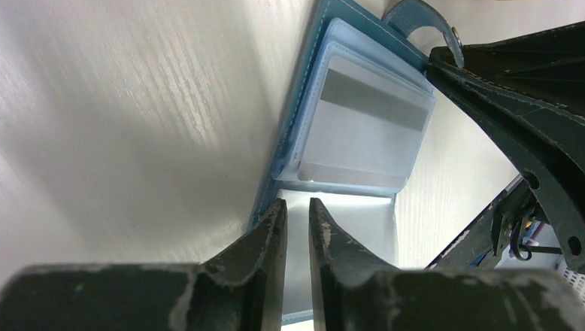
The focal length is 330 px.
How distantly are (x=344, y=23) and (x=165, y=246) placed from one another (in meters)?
0.115

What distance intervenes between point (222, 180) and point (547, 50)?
166mm

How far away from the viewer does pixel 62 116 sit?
0.306ft

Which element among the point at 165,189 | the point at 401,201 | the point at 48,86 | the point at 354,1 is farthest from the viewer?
the point at 401,201

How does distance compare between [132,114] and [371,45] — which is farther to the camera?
[371,45]

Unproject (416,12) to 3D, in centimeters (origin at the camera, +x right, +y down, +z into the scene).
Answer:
(6.1, -7.5, 15.7)

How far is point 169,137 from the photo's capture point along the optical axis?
0.113 meters

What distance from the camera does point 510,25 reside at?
23.6 centimetres

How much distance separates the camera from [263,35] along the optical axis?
0.122 m

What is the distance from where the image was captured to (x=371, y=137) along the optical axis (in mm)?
168

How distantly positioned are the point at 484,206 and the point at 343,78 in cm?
25.8

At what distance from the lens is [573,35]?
146 millimetres

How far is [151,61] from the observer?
0.336 feet

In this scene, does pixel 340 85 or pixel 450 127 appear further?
pixel 450 127

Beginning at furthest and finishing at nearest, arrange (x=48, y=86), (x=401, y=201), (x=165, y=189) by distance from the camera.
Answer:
(x=401, y=201), (x=165, y=189), (x=48, y=86)

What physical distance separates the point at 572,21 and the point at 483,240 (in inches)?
9.31

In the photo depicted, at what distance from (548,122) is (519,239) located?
310mm

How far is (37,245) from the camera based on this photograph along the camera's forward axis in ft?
0.327

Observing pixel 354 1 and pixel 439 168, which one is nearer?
pixel 354 1

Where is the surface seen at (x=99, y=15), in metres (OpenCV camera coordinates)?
(-0.054, -0.042, 0.091)

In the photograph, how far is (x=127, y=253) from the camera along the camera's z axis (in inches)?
4.61

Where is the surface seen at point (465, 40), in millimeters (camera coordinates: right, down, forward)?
(112, -81, 205)

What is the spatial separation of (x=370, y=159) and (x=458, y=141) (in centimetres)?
11.0
